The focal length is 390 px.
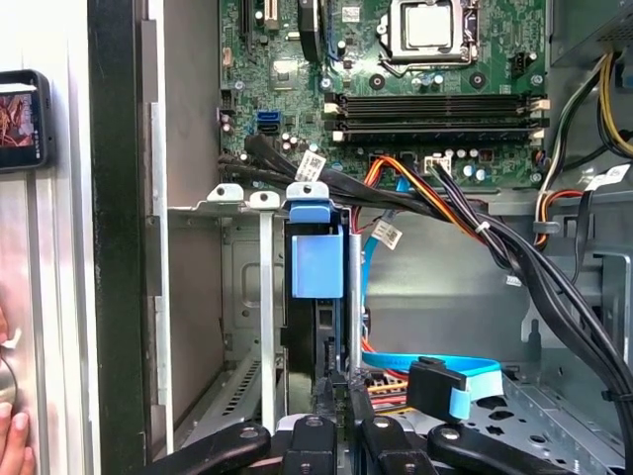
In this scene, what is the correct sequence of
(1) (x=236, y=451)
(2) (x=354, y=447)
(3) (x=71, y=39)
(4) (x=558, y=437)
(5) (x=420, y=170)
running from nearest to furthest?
(1) (x=236, y=451), (2) (x=354, y=447), (4) (x=558, y=437), (5) (x=420, y=170), (3) (x=71, y=39)

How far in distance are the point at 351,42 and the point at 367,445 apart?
0.922 ft

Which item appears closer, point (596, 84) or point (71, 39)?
point (596, 84)

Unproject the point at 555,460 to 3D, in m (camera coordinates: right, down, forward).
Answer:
(0.123, 0.113, 0.200)

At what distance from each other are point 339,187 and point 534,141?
0.167 meters

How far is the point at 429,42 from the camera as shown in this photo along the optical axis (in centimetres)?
28.8

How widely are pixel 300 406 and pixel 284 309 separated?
4.3 centimetres

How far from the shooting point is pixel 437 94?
29.3cm

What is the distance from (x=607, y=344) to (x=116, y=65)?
253 mm

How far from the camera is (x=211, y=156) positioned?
0.928ft

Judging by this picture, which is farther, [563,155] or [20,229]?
[20,229]

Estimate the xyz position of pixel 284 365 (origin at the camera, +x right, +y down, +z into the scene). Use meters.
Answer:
(-0.014, 0.054, 0.169)

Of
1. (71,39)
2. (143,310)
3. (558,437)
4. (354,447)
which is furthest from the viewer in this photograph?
(71,39)

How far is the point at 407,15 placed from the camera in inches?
11.37

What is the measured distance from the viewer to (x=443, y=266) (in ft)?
1.037

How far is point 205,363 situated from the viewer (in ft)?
0.849

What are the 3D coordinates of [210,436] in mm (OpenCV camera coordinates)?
(-28, 52, 103)

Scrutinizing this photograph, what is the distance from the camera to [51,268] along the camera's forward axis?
1.086 ft

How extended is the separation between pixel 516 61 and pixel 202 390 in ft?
1.031

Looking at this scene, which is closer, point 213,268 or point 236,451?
point 236,451

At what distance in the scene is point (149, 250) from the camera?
153 millimetres

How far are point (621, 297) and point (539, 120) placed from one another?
0.449 ft

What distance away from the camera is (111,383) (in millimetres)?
150
